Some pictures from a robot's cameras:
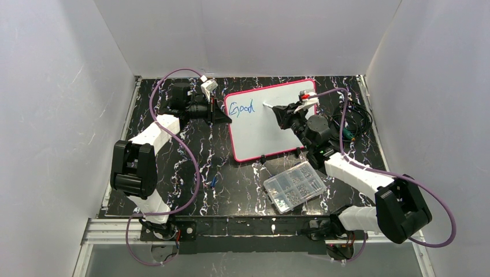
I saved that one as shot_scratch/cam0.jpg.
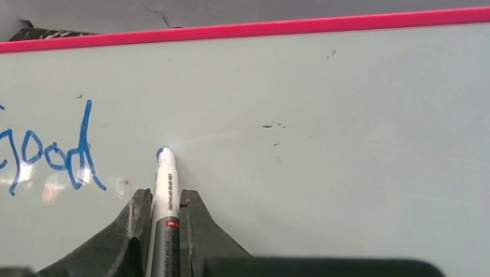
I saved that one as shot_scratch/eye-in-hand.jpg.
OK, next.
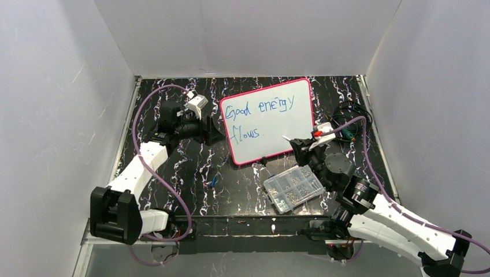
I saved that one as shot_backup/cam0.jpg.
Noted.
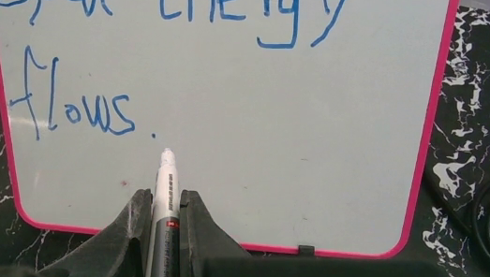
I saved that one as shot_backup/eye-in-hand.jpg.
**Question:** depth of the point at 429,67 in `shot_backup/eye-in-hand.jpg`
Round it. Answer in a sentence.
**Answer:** Its depth is about 31 cm.

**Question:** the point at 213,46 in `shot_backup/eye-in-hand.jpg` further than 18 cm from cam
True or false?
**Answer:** True.

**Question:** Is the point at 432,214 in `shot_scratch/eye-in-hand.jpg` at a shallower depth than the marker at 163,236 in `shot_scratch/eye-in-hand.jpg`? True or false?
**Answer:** False.

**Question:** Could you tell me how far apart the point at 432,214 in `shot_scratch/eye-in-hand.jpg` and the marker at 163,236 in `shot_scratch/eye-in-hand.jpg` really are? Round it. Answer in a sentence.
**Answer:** That's roughly 12 cm.

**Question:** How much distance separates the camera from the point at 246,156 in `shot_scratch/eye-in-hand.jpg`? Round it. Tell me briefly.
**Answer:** About 20 cm.

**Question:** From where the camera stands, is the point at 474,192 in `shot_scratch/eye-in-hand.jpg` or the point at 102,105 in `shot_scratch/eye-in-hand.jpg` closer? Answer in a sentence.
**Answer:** It looks like the point at 474,192 in `shot_scratch/eye-in-hand.jpg` is nearer.

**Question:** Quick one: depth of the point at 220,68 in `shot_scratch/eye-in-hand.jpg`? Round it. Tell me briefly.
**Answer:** 19 cm or so.

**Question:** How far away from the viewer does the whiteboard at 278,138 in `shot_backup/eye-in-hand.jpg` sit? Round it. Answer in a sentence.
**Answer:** That's 33 cm.

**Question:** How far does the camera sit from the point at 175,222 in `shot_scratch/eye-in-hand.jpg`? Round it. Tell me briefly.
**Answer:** Looks like 13 cm.

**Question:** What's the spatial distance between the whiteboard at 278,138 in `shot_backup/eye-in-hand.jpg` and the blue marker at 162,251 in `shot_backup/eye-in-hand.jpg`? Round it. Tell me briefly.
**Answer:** roughly 22 cm

